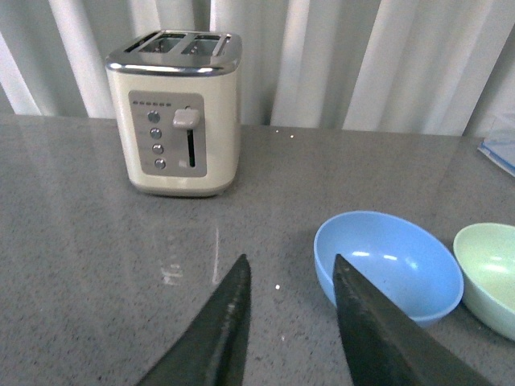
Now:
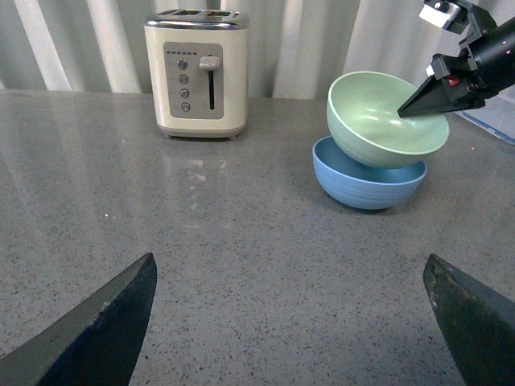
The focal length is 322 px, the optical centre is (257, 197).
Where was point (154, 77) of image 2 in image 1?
[120, 129]
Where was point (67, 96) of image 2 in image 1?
[35, 123]
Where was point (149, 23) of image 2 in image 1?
[111, 66]
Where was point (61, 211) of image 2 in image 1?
out of view
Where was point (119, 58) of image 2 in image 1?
[93, 81]
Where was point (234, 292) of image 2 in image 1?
out of view
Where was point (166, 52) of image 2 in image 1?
[133, 102]
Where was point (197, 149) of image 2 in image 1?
[175, 211]
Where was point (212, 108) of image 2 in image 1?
[192, 165]
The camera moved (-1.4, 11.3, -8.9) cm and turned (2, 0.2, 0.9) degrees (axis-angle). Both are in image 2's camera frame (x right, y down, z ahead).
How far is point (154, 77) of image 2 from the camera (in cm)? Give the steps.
In image 1: (120, 129)
Lens distortion: small
Without the rotation = (120, 129) rotated by (-2, -0.2, -0.9) degrees = (119, 143)
Disparity in y = 143 − 77 = 66 px
Pixels from centre = 143 − 197 = -54 px
Depth = (focal length × move down − pixels from centre × move ahead) / disparity = (322 × 11.3 − (-54) × (-8.9)) / 66 = (3638.6 − 480.6) / 66 = 3158 / 66 = 47.8 cm
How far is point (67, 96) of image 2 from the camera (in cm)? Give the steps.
In image 1: (35, 123)
Lens distortion: small
Without the rotation = (35, 123) rotated by (-2, -0.2, -0.9) degrees = (34, 138)
Disparity in y = 138 − 96 = 42 px
Pixels from centre = 138 − 197 = -59 px
Depth = (focal length × move down − pixels from centre × move ahead) / disparity = (322 × 11.3 − (-59) × (-8.9)) / 42 = (3638.6 − 525.1) / 42 = 3113.5 / 42 = 74.1 cm
